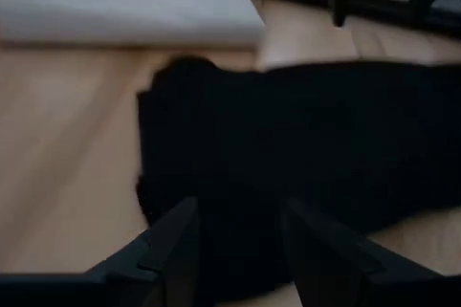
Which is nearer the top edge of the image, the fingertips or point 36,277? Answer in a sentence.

The fingertips are nearer the top of the image than point 36,277.

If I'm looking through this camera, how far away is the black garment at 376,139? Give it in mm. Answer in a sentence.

From the viewpoint of this photo, the black garment at 376,139 is 286 millimeters away.

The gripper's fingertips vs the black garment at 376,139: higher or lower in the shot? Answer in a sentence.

In the shot, the gripper's fingertips appear lower than the black garment at 376,139.

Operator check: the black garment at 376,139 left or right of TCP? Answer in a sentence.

To line up with the black garment at 376,139, the gripper must shift right.

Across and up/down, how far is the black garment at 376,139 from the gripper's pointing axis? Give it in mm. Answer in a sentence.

To line the gripper up with the black garment at 376,139 in its own frame, it should move 138 millimeters to the right and 24 millimeters down.

